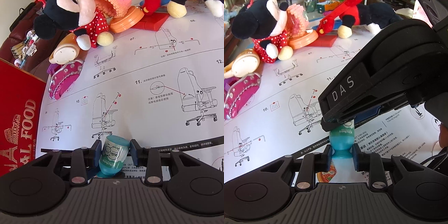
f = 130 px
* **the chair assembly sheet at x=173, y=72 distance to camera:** 16.6 centimetres
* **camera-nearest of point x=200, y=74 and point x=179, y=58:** Point x=200, y=74
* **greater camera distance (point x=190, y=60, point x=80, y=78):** Point x=80, y=78
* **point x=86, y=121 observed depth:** 23.2 centimetres
